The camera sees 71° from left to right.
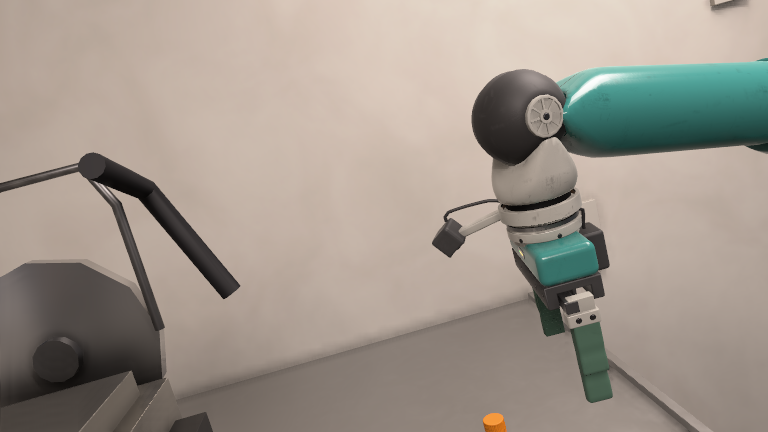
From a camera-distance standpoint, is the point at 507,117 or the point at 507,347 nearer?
the point at 507,117

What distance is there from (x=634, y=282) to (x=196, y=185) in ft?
4.633

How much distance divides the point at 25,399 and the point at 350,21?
1200 millimetres

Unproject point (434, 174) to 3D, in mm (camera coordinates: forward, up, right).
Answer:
(1650, 127, 154)

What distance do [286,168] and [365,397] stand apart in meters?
0.688

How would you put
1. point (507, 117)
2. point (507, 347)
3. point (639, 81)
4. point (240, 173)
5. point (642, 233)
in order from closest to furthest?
point (507, 117), point (639, 81), point (507, 347), point (240, 173), point (642, 233)

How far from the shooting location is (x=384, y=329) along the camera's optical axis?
1.708m

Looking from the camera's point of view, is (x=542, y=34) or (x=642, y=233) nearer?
(x=542, y=34)

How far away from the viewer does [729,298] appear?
5.926 ft

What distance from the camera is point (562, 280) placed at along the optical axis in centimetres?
43.0

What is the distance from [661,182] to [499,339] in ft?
2.472

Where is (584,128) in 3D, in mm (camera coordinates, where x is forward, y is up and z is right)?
(430, 70, 159)

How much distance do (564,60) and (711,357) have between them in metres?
1.121

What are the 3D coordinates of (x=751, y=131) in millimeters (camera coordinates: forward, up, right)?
(493, 77, 335)

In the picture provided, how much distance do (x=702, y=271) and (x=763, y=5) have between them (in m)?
0.849

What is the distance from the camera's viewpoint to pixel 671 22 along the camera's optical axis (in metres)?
1.650

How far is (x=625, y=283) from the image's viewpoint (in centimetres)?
176.3

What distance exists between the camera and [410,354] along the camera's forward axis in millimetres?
1557

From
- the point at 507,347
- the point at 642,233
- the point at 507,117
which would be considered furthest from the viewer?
the point at 642,233

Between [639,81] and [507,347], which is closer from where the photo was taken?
[639,81]

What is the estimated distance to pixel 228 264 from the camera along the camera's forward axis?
1.631 meters

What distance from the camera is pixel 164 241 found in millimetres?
1603

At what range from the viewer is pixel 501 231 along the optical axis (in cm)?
169.7
